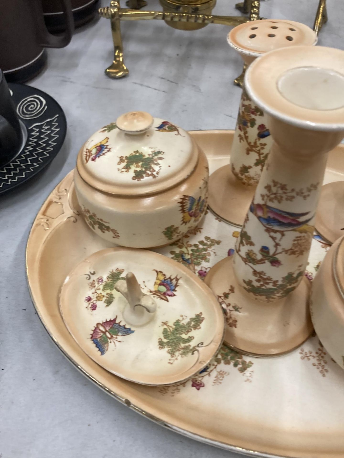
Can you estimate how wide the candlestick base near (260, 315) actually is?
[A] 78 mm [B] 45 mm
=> A
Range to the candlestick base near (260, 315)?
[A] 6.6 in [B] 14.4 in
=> B
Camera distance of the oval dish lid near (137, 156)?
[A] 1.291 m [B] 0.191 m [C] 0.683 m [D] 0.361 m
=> D
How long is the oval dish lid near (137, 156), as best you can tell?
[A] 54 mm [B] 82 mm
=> B
